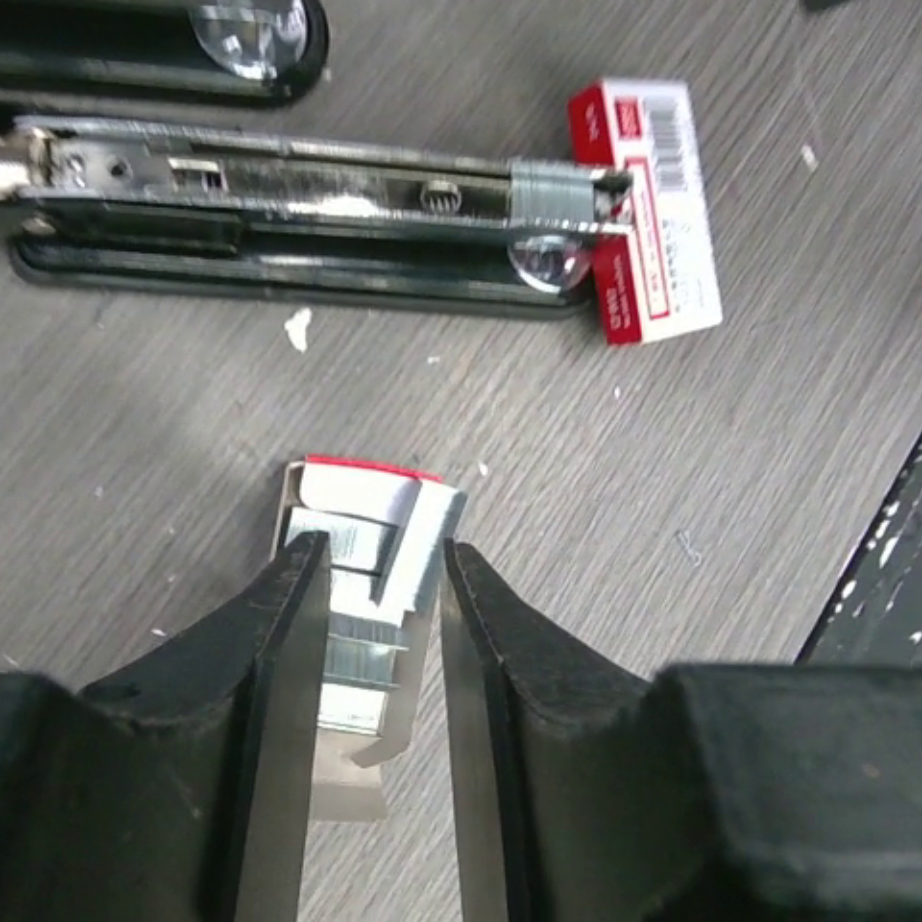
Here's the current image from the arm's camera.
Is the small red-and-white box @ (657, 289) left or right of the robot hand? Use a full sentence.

For alignment with the small red-and-white box @ (657, 289), the direction of travel is right.

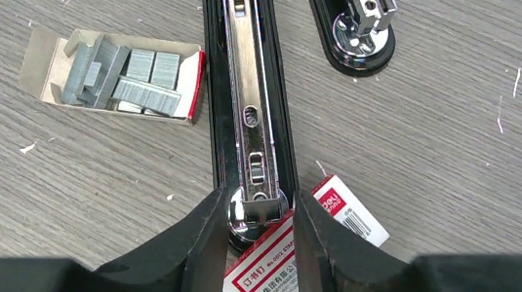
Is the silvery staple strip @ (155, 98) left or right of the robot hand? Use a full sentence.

For alignment with the silvery staple strip @ (155, 98), the direction of travel is left.

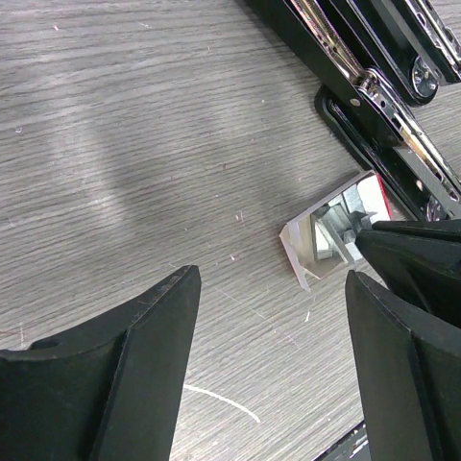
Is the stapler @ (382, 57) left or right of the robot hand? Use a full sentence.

For alignment with the stapler @ (382, 57), the direction of travel is right.

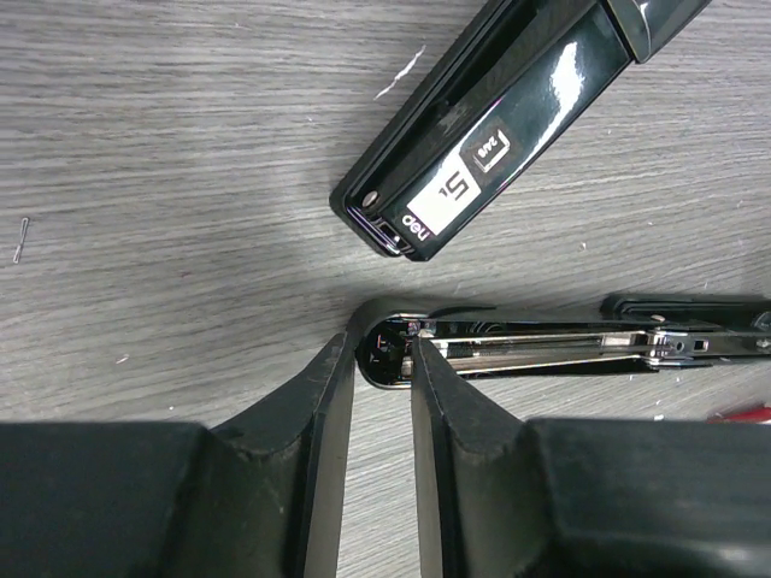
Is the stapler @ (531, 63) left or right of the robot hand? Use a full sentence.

For alignment with the stapler @ (531, 63), the direction of travel is right.

